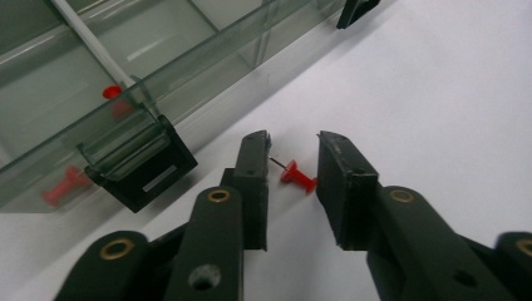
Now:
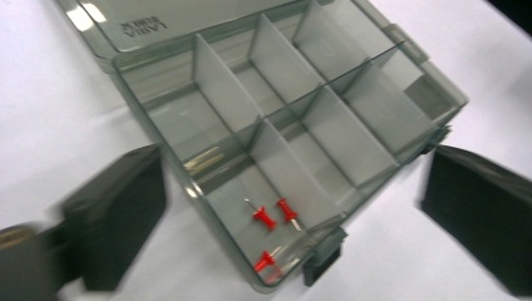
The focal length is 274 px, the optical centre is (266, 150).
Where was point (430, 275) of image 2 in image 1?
hidden
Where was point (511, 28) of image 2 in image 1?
out of view
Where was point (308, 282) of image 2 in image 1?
[129, 205]
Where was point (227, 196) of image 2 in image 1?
[31, 91]
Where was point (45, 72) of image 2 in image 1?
out of view
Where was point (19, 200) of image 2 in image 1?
out of view
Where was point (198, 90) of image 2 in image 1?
out of view
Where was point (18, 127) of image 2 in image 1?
out of view
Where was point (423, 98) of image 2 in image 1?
out of view
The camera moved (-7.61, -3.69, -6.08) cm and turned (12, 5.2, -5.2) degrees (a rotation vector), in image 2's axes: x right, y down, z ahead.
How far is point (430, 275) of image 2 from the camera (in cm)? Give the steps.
Match in image 1: hidden, so can't triangulate
Depth by eye ≈ 17.6 cm
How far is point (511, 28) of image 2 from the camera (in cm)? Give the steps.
Match in image 1: out of view, so can't triangulate
Depth by eye ≈ 35.8 cm
